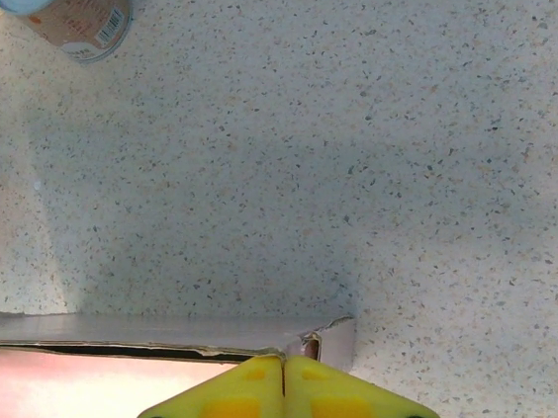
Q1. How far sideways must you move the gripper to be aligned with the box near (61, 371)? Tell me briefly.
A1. For the box near (61, 371): 72 mm left.

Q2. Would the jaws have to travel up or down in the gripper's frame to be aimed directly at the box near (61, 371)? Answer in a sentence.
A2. Shift down.

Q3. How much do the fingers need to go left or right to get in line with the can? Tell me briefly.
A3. For the can: 147 mm left.

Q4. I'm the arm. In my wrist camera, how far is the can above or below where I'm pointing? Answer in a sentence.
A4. The can is 86 mm up.

